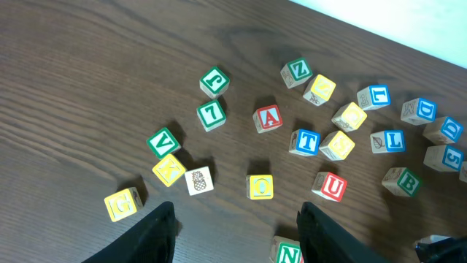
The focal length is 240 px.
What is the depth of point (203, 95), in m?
0.344
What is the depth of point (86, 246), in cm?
29.3
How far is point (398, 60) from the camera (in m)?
0.395
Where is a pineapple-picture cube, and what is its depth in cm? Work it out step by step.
Pixel: (198, 178)
Edge pixels: (187, 184), (211, 177)
Apparent size = √((211 - 187)² + (184 - 177)²) = 25 px
Physical size ≈ 3.0 cm
Depth = focal length · physical size / apparent size = 240 · 3.0 / 25 = 28.8 cm
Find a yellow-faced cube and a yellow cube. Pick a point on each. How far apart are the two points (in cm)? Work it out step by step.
Yellow-faced cube: at (169, 170), depth ≈ 29.2 cm
Yellow cube: at (260, 186), depth ≈ 30.2 cm
Offset across the image ≈ 11.4 cm
Depth offset = 30.2 - 29.2 = 1.0 cm
Straight-line distance = √(offset across the image² + depth offset²) = √(11.4² + 1.0²) = 11.4 cm
